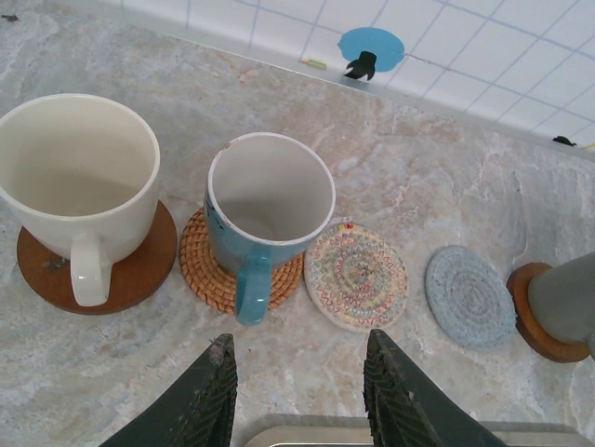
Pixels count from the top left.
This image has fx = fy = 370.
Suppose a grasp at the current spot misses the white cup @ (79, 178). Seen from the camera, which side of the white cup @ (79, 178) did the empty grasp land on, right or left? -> right
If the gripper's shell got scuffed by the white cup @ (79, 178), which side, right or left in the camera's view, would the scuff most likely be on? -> left
